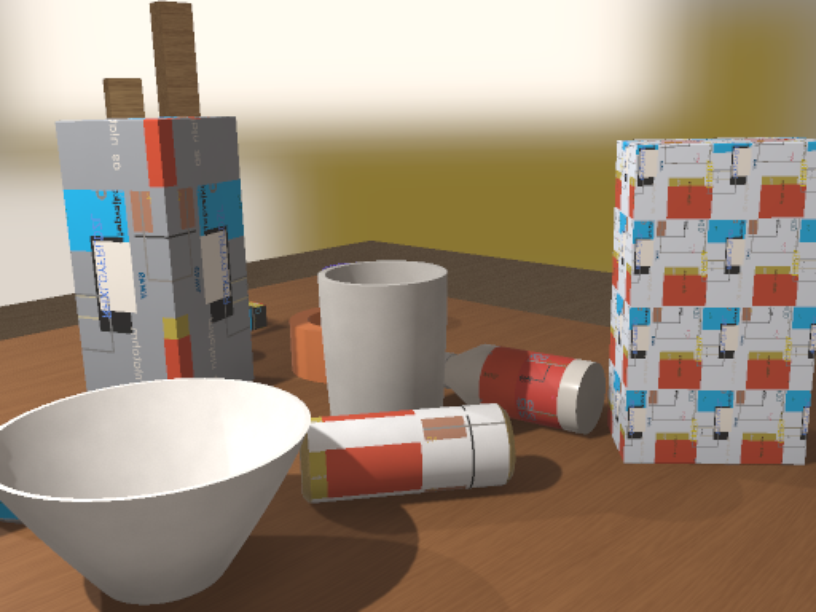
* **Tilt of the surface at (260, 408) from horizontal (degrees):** 63
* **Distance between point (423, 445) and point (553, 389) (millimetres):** 142
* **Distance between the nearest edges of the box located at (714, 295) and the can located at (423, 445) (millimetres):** 87
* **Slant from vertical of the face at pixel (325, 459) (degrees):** 22
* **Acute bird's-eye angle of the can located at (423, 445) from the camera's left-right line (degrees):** 9
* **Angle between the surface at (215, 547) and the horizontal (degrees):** 57
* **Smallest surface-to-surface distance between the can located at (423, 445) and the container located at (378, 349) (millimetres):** 11
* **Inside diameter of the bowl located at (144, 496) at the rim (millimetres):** 161
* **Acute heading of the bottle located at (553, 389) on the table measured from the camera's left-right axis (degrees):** 36
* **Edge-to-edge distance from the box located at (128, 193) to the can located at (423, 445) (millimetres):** 166
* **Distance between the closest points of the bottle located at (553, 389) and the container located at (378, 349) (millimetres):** 34
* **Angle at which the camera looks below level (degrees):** 13
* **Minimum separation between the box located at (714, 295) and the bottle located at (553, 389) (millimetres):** 5
